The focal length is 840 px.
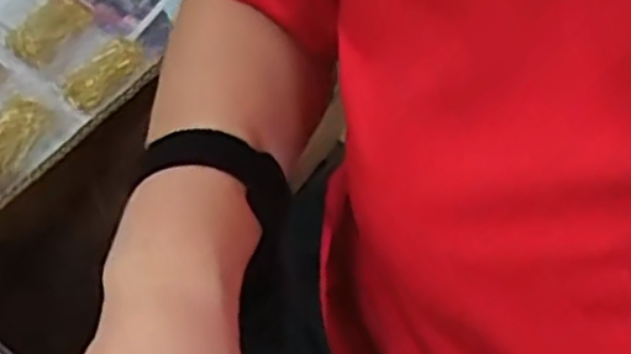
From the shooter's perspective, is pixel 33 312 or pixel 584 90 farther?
pixel 33 312

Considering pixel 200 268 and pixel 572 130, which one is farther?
pixel 200 268

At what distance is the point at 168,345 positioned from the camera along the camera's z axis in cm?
29.1

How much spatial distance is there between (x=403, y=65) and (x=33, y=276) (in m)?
0.342

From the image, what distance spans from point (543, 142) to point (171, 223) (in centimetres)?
14.1

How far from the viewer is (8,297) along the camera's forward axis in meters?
0.528

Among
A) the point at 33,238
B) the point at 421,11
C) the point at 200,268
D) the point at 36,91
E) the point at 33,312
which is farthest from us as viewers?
the point at 36,91

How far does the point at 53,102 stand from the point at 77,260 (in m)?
0.161

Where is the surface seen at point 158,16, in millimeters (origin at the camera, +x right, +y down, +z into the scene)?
(-136, -139, 721)

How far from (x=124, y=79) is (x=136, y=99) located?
7.40 inches

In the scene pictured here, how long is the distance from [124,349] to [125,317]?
0.013 m

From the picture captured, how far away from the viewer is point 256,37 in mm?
369

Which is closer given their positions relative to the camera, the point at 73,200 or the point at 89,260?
the point at 73,200

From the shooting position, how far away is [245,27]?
36.9 cm

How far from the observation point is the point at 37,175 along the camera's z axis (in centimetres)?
46.1

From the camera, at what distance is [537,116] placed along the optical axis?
25.5 cm

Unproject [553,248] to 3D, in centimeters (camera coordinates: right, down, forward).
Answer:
(7.3, 2.2, 26.2)

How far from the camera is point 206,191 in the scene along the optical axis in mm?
328

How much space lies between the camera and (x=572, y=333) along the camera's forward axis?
0.273 meters

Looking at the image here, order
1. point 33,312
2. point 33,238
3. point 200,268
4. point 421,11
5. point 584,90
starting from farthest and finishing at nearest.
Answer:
1. point 33,312
2. point 33,238
3. point 200,268
4. point 421,11
5. point 584,90

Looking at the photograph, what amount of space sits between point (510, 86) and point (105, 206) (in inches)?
14.36

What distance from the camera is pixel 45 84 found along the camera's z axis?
67.9 centimetres

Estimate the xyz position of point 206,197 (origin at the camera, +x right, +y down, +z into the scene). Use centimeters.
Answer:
(-4.3, 0.8, 32.5)
